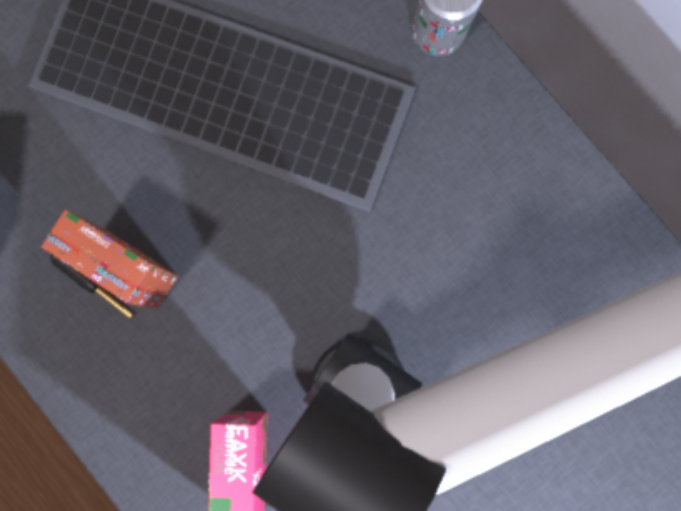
If you measured from the camera, would the box @ (237, 475) or point (310, 198) be closer? Format: JSON
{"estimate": "box @ (237, 475)"}
Depth estimate for point (145, 109), please. [inches] Format: JSON
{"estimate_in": 42.8}
Which is further off, point (388, 368) or point (278, 47)? Format: JSON
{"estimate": "point (278, 47)"}
What depth would a depth sensor at the camera report for point (52, 37), in inches? Format: JSON
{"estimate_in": 43.1}
Tell me the distance between the camera and point (413, 481). [inches] Format: JSON
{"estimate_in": 22.1}
What is the depth value of point (312, 185), in inches? Format: JSON
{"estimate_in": 42.8}
distance from point (388, 368) to point (310, 198), in inches? Format: JSON
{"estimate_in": 8.9}
